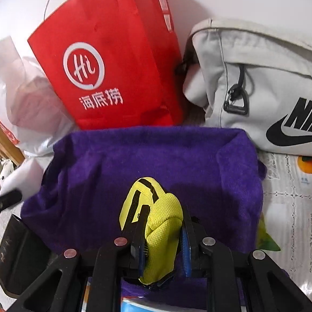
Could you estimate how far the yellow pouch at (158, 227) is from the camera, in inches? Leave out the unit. 3.5
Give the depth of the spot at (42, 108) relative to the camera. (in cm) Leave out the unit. 29.3
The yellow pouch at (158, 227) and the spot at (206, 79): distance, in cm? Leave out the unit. 19.4
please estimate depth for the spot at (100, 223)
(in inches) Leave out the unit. 7.8
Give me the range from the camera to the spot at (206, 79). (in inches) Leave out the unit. 7.8
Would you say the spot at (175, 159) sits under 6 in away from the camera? no
